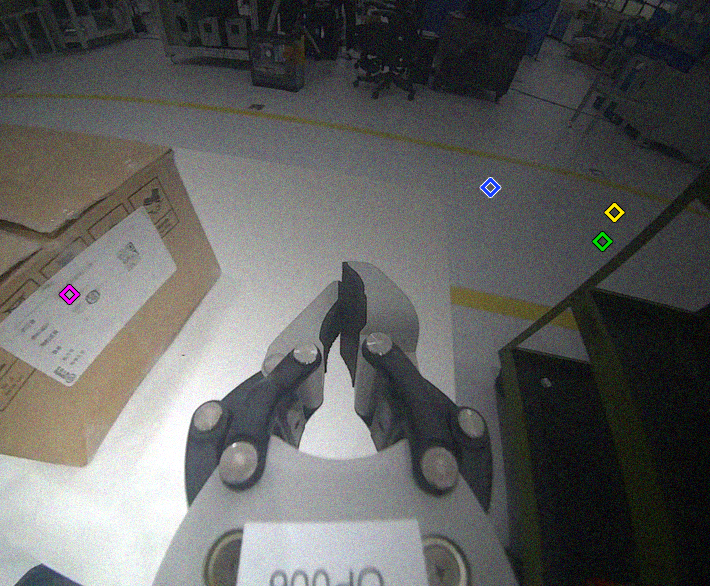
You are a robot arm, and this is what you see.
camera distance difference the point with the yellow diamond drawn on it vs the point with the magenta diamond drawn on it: 1.6 meters
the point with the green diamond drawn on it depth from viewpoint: 1.5 meters
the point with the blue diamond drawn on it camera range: 1.7 meters
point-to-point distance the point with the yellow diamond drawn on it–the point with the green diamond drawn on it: 0.5 meters
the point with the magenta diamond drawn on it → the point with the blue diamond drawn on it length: 2.1 meters
